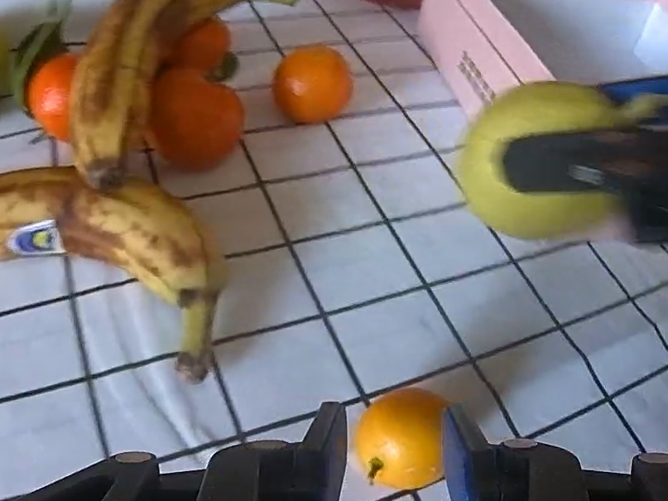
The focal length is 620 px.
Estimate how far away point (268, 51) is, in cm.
36.2
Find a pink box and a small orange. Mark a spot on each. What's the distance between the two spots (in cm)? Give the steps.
Pink box: at (505, 21), depth ≈ 29.0 cm
Small orange: at (312, 81), depth ≈ 30.0 cm
Difference in the image plane ≈ 10.1 cm
Depth difference = 30.0 - 29.0 = 1.0 cm
Total distance = sqrt(difference in the image plane^2 + depth difference^2) = sqrt(10.1^2 + 1.0^2) = 10.1 cm
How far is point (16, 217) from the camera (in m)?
0.211
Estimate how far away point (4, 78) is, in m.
0.273
